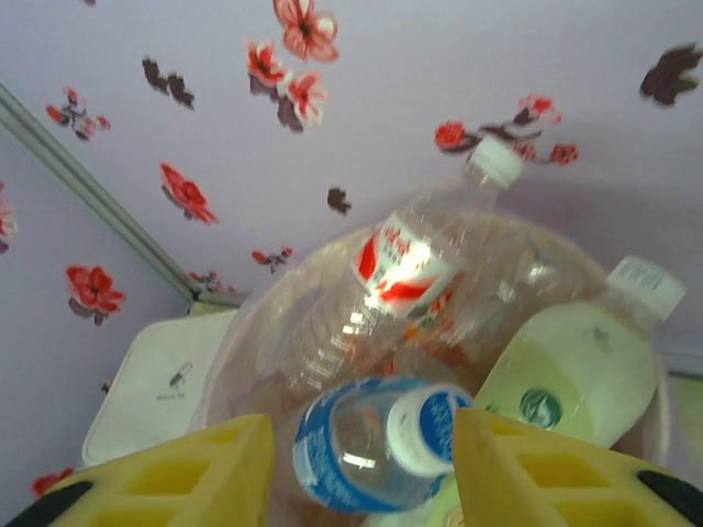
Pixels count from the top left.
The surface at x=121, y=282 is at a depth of 78.6 cm.
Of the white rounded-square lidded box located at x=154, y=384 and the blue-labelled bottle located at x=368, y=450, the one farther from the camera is the white rounded-square lidded box.
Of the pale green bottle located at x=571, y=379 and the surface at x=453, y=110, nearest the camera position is the pale green bottle located at x=571, y=379.
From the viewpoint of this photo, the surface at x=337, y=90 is 39.8 cm away.
